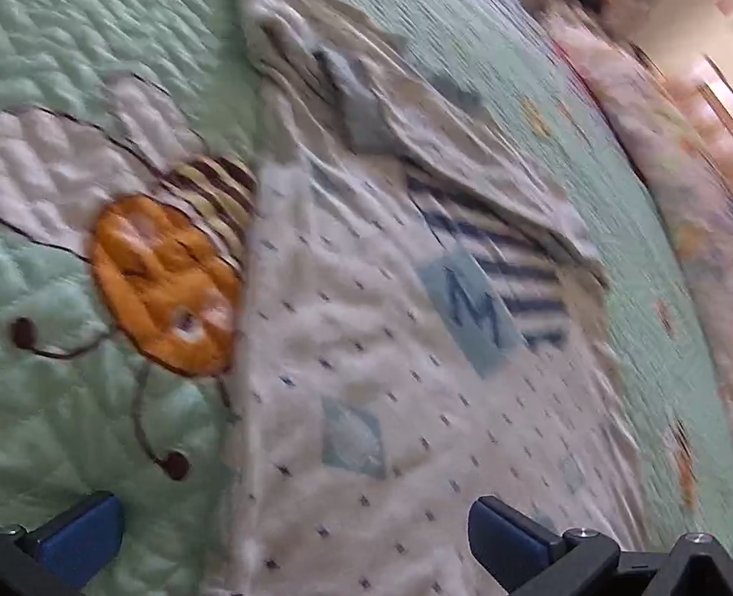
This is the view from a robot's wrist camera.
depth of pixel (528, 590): 70 mm
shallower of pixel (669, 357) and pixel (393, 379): pixel (393, 379)
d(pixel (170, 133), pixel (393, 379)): 139 mm
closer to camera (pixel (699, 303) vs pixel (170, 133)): pixel (170, 133)
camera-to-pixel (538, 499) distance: 264 mm
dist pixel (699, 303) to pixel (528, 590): 1277 mm
